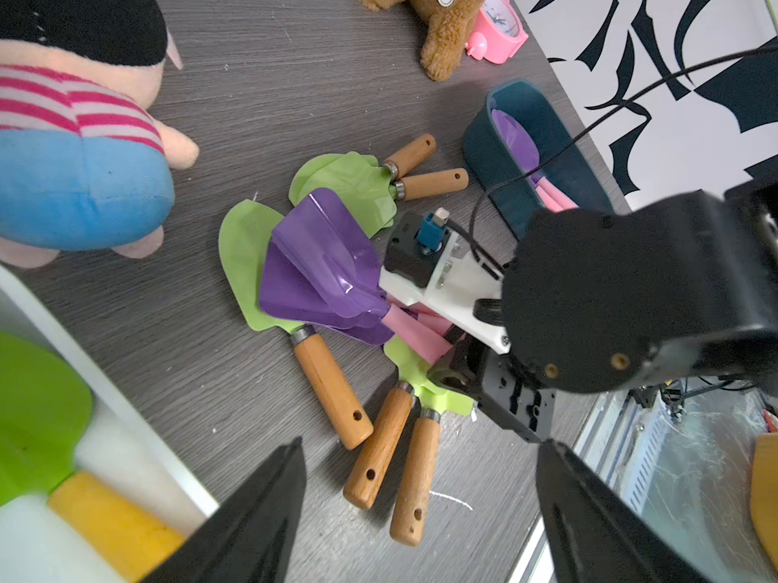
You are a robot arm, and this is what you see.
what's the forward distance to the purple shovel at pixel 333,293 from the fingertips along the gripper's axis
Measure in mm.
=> 135 millimetres
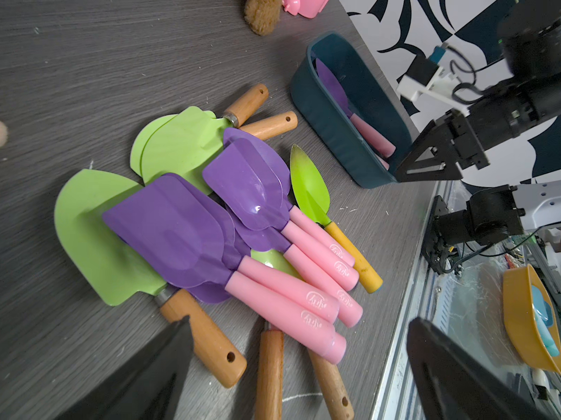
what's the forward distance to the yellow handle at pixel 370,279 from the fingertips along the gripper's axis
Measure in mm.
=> 162 millimetres
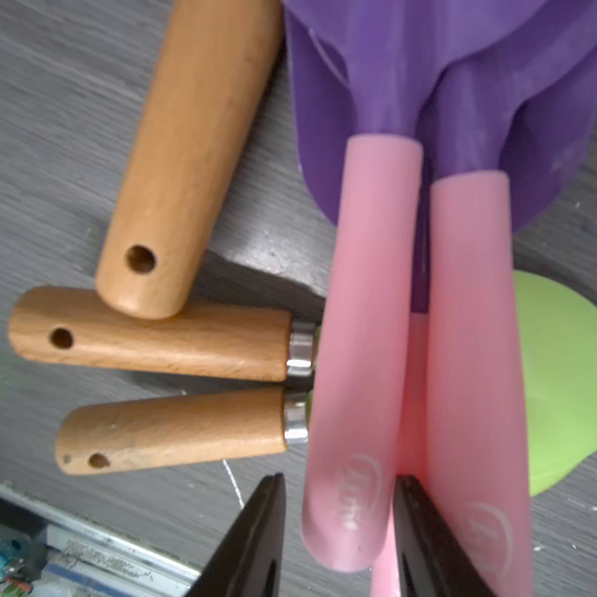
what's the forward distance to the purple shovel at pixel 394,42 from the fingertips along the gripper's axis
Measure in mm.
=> 19 millimetres
